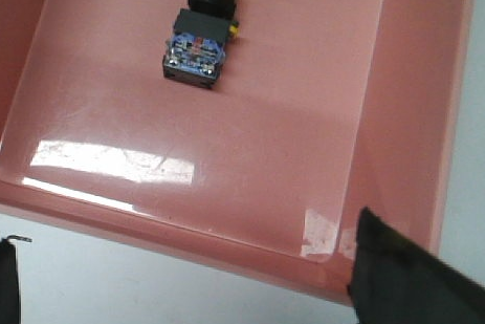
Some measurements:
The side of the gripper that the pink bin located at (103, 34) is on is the left.
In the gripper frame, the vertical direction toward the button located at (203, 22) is up.
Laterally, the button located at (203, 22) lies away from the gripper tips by 15 millimeters right.
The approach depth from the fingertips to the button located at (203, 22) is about 214 millimeters.
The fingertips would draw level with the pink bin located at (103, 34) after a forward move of 240 millimeters.
